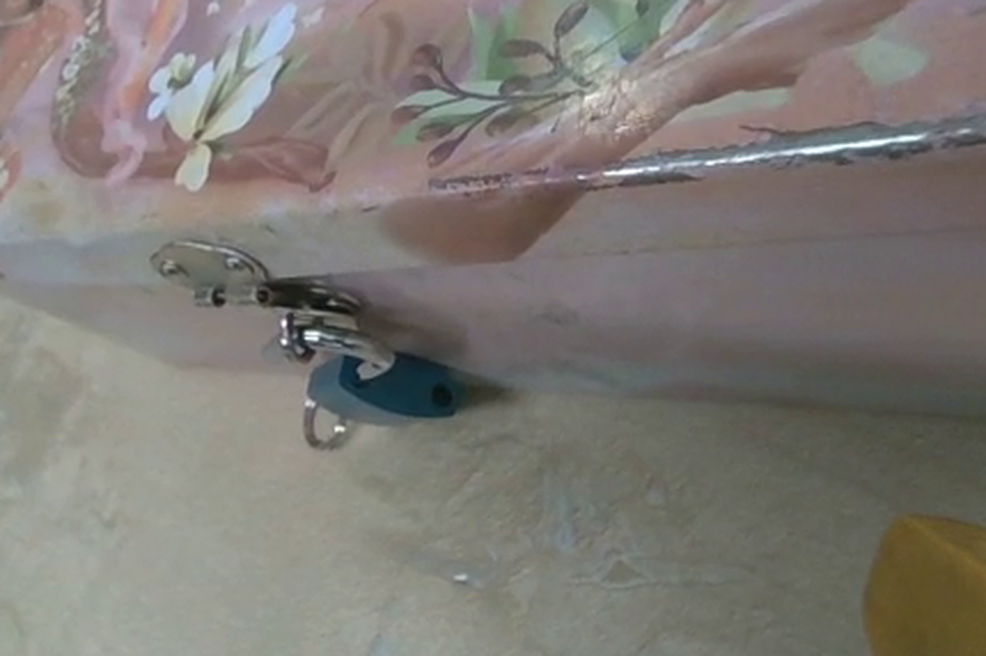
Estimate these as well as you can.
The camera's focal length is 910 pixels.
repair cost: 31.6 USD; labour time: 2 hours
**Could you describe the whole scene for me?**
A pinkish box-like object painted or printed with flowers and leaves fills the upper part of the view, and its edge has a worn, shiny strip. A silver latch on its side holds a small blue padlock with a metal ring beside it. Below is a mottled beige surface, with part of a yellow-orange object at the lower right.

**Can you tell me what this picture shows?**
It shows a pink, flower-decorated box-like object with a metal latch and a small blue padlock, seen close up against a beige surface.

**I need the distance from the fingertips to the hasp at pixel column 218, row 269. Reply in plain English.**
5.9 cm from the fingertips.

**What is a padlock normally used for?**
Locking things shut

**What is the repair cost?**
31.6 USD

**How deep is the tiny bluish-grey padlock at pixel column 407, row 384 relative to the fingertips, in the gripper's pointing direction? Reply in plain English.**
Looks like 7.4 cm.

